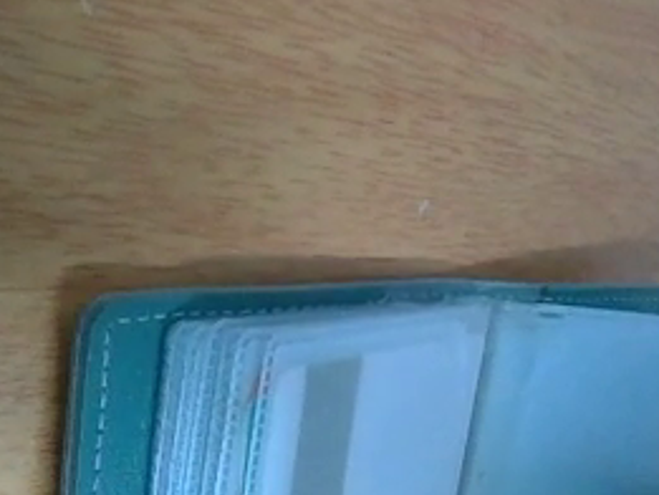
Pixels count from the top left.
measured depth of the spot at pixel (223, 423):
13.6 centimeters
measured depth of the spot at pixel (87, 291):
13.1 centimeters
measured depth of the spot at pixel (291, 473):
14.4 centimeters
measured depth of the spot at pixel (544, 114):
19.4 centimeters
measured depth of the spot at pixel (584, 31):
19.7 centimeters
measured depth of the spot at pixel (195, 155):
13.9 centimeters
